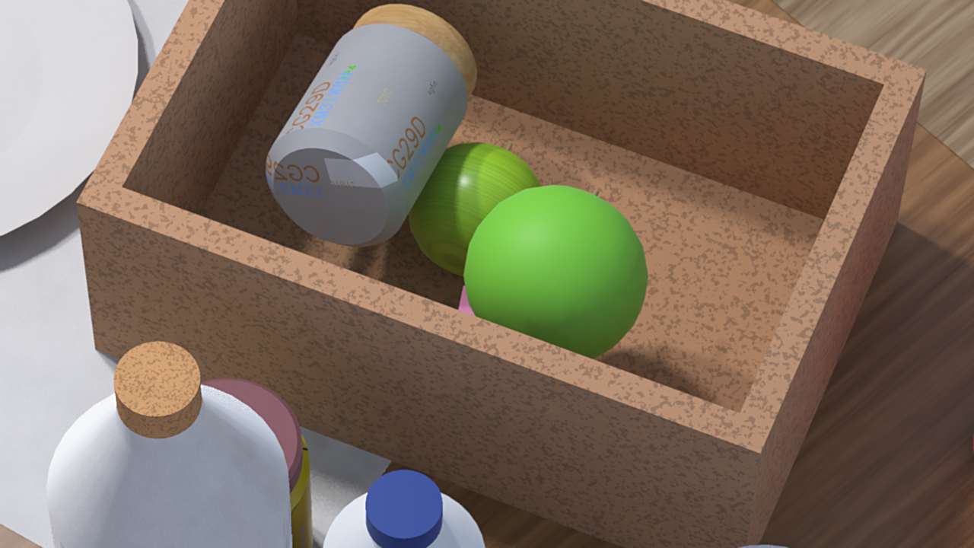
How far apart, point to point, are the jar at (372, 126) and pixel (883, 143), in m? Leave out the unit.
0.21

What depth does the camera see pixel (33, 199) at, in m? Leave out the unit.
1.81

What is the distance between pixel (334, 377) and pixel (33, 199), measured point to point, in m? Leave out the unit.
0.18

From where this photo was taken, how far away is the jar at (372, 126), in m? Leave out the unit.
1.71

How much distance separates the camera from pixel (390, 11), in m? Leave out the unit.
1.77

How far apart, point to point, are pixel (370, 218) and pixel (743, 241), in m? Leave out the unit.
0.19

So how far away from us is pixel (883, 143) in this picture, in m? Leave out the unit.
1.70

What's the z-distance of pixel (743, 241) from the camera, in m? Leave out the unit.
1.81

